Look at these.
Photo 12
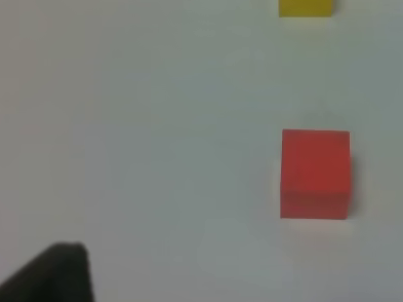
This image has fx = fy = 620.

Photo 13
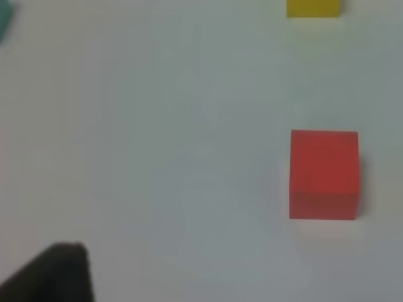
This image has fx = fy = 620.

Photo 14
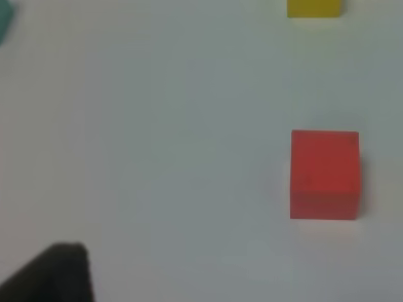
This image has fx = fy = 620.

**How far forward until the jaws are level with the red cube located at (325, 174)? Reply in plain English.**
To be level with the red cube located at (325, 174), the gripper must still advance 0.215 m.

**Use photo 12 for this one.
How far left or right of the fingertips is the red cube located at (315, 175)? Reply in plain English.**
Lining my fingers up with the red cube located at (315, 175) takes a sideways move of 0.022 m to the right.

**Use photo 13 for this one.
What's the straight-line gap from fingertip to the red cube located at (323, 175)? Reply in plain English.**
The Euclidean distance from the gripper fingertips to the red cube located at (323, 175) is 0.238 m.

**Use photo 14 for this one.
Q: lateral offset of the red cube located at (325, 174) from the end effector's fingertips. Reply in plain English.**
Laterally, the red cube located at (325, 174) lies away from the gripper tips by 0.028 m to the right.

